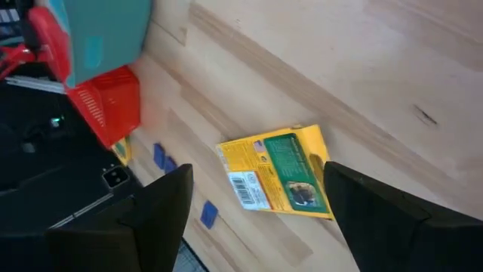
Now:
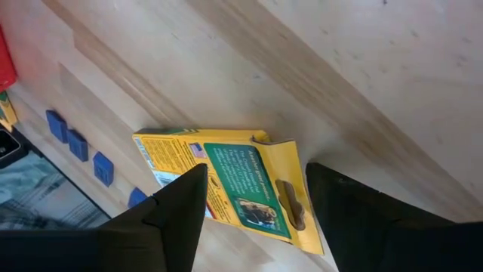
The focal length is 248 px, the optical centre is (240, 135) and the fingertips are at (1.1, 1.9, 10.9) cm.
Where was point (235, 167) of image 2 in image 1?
[284, 153]
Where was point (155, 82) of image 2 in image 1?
[225, 110]
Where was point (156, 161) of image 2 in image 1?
[231, 163]
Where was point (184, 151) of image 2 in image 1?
[250, 149]
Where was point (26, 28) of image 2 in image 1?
[154, 89]
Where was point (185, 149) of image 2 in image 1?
[251, 148]
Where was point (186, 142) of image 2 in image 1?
[252, 141]
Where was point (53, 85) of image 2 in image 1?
[163, 124]
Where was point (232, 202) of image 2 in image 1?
[284, 187]
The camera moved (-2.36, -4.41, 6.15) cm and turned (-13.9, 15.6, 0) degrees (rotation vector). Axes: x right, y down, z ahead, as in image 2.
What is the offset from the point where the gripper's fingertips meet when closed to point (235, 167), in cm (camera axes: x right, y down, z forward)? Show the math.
Same point in image 1: (284, 153)
Lens distortion: small
With the camera's turn undone = (284, 153) rotated by (13.9, -15.6, 0) degrees = (216, 92)
Parallax in y = 92 - 167 = -75 px
Pixels from centre = 92 - 135 = -43 px
Depth = (focal length × move down - pixels from centre × move ahead) / parallax = (248 × (-4.41) - (-43) × 6.15) / (-75) = (-1093.68 - (-264.45)) / (-75) = -829.23 / (-75) = 11.1 cm
Right of the camera = (x - centre x) × depth / focal length = (235 - 240) × 11.1 / 248 = -0.2 cm
Down from the camera = (y - centre y) × depth / focal length = (167 - 135) × 11.1 / 248 = 1.4 cm
From the fingertips = (right, down, depth) - fingertips = (-0.2, 1.4, 11.1) - (1.1, 1.9, 10.9) = (-1.3, -0.5, 0.2) cm
Would the fingertips close on that exact spot? yes
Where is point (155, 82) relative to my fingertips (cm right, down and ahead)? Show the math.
Same point in image 1: (225, 110)
Lens distortion: small
With the camera's turn undone = (225, 110) rotated by (13.9, -15.6, 0) degrees = (151, 43)
Parallax in y = 43 - 82 = -39 px
Pixels from centre = 43 - 135 = -92 px
Depth = (focal length × move down - pixels from centre × move ahead) / parallax = (248 × (-4.41) - (-92) × 6.15) / (-39) = (-1093.68 - (-565.8)) / (-39) = -527.88 / (-39) = 13.5 cm
Right of the camera = (x - centre x) × depth / focal length = (155 - 240) × 13.5 / 248 = -4.6 cm
Down from the camera = (y - centre y) × depth / focal length = (82 - 135) × 13.5 / 248 = -2.9 cm
From the fingertips = (right, down, depth) - fingertips = (-4.6, -2.9, 13.5) - (1.1, 1.9, 10.9) = (-5.7, -4.8, 2.6) cm
Would the fingertips close on that exact spot? no
